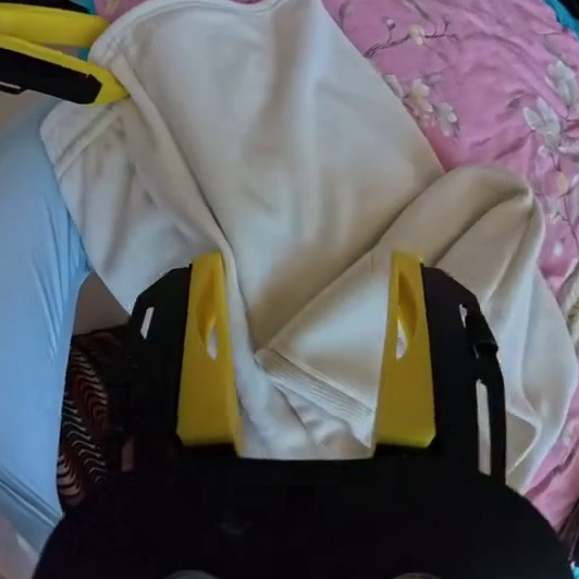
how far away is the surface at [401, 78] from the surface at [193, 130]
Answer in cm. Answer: 19.9
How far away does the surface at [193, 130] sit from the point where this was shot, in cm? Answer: 17.8
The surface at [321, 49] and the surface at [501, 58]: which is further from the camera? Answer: surface at [501, 58]
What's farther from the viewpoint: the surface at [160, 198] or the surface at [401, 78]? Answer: surface at [401, 78]
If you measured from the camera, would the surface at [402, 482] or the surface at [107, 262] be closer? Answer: surface at [402, 482]
